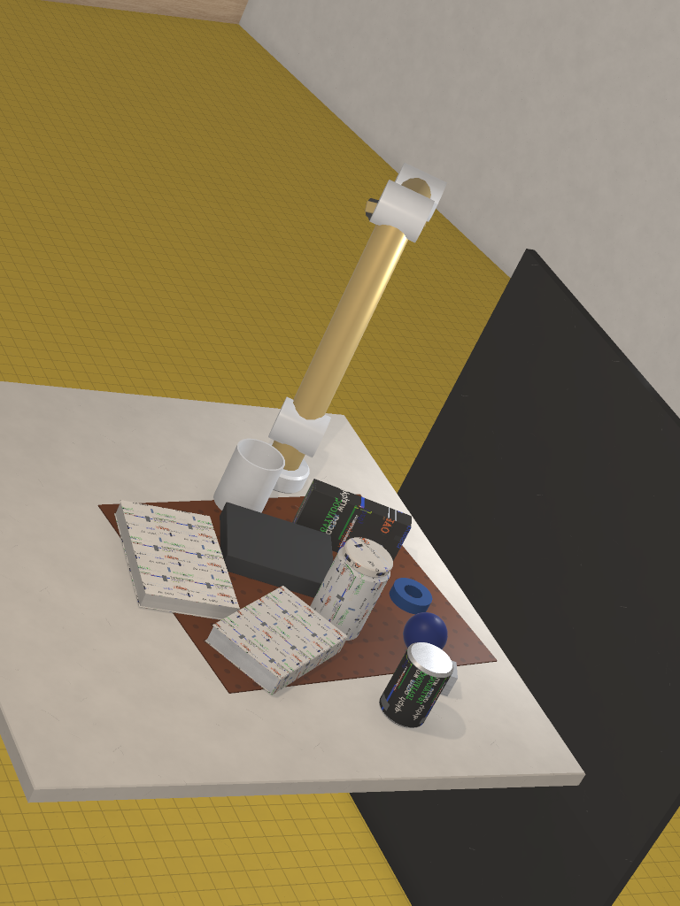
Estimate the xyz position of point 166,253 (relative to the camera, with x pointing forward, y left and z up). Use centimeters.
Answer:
(545.3, 47.7, 55.0)

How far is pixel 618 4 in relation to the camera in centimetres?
592.6

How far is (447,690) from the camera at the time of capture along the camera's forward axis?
9.846 feet

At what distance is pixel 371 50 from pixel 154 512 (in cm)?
395.5

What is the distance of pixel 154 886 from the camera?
11.319ft

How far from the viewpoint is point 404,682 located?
286.9 cm

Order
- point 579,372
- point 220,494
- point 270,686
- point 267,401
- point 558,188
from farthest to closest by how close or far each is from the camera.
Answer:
point 558,188
point 267,401
point 579,372
point 220,494
point 270,686

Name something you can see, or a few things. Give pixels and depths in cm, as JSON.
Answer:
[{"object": "book", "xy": [175, 561], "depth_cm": 295.7}]

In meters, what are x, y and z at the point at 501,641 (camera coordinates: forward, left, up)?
(3.522, -0.288, -0.335)

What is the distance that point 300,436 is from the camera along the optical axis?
3.245 metres

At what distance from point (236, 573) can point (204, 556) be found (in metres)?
0.070

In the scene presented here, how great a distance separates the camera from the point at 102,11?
673.1 cm

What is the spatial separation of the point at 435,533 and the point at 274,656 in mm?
904

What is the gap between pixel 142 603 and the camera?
2874 millimetres

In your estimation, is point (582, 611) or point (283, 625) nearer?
point (283, 625)

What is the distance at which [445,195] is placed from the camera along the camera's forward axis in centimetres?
648.4

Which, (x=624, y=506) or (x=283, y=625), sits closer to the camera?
(x=283, y=625)

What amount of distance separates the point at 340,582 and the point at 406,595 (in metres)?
0.225
